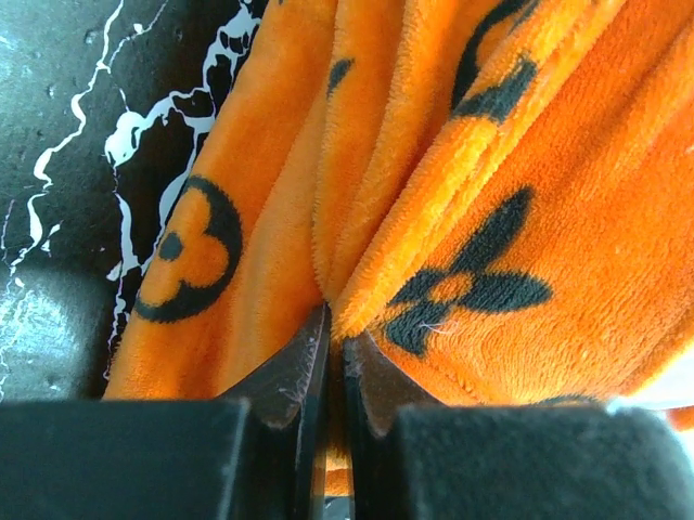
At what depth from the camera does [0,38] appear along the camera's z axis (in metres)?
0.131

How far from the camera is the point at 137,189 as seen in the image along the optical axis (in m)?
0.175

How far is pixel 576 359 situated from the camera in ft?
0.518

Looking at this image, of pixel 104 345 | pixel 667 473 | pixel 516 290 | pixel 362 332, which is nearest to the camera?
pixel 667 473

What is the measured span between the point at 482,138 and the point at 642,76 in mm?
63

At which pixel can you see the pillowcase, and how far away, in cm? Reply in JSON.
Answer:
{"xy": [562, 194], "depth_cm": 14.8}

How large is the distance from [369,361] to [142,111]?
0.130 metres

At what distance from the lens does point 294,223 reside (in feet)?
0.470

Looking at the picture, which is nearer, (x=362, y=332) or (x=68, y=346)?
(x=362, y=332)

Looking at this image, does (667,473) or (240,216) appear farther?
(240,216)

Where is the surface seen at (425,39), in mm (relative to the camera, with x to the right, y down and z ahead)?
(22, -62, 133)

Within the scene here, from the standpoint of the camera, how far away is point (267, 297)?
5.57 inches

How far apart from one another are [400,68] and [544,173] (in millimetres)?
55

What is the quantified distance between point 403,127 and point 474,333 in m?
0.069

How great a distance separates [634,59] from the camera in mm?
138

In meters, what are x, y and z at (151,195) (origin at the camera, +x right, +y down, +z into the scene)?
(-0.075, -0.025, 0.180)

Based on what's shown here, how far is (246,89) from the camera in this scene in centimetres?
16.0

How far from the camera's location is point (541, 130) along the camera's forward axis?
14.1 centimetres
